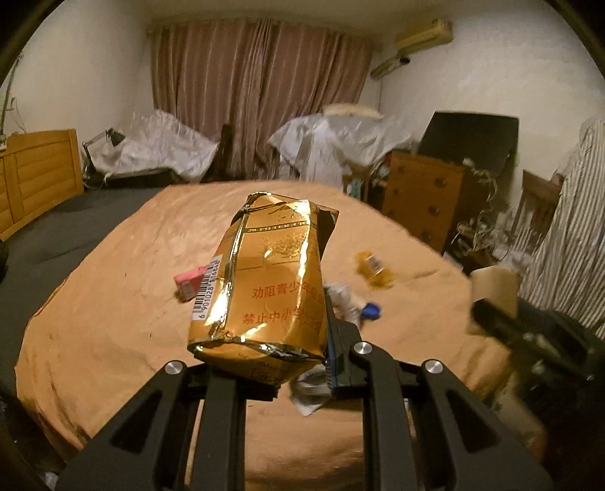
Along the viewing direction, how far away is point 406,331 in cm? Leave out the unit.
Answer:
34.7
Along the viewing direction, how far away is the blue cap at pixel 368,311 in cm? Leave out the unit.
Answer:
37.3
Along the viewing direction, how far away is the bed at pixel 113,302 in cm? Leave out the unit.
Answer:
32.3
